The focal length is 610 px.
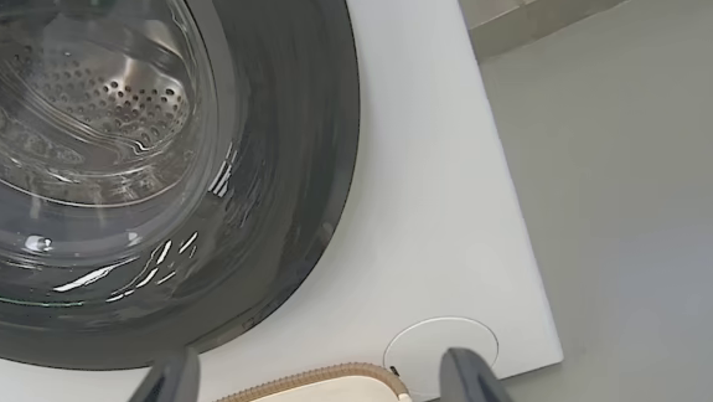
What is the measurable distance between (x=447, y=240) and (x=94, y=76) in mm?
293

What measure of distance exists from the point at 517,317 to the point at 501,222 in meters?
0.106

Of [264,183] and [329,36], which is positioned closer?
[329,36]

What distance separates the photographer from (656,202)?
2.358 ft

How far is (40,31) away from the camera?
1.406ft

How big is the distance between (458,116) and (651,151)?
458 millimetres

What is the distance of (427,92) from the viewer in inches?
16.64

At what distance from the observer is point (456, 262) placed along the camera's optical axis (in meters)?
0.504

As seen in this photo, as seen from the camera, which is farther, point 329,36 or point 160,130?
point 160,130

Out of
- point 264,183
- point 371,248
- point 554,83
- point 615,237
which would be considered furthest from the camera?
point 554,83

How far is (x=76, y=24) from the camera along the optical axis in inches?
16.76

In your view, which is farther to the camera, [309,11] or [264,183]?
[264,183]

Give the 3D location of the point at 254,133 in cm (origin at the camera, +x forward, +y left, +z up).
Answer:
(40.4, 6.7, 4.4)

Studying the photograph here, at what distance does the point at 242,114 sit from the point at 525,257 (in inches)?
9.93

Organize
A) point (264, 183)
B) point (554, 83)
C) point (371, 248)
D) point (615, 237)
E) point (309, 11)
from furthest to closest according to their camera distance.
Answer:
point (554, 83) → point (615, 237) → point (371, 248) → point (264, 183) → point (309, 11)

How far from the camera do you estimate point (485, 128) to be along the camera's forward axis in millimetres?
440

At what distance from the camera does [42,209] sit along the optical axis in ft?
1.606

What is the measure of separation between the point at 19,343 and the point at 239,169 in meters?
0.254

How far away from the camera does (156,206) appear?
48.7 centimetres

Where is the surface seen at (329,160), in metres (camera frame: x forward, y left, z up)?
(0.397, 0.018, 0.025)

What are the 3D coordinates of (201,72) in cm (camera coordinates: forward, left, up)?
(42.9, 10.8, 8.9)

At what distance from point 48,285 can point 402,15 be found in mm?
335

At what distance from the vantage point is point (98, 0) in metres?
0.414
